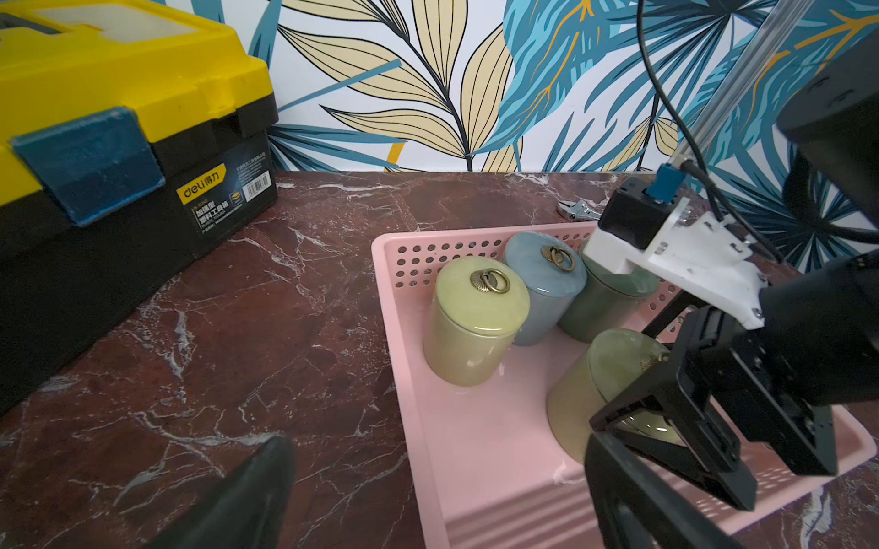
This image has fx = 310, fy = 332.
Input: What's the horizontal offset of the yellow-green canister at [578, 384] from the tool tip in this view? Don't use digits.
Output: right one hundred eight millimetres
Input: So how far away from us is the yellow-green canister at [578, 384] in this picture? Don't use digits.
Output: two hundred thirty-eight millimetres
